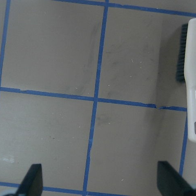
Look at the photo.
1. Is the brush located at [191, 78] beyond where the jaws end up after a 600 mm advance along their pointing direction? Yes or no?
no
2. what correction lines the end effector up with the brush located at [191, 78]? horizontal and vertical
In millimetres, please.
Shift it 225 mm to the right and 76 mm up.
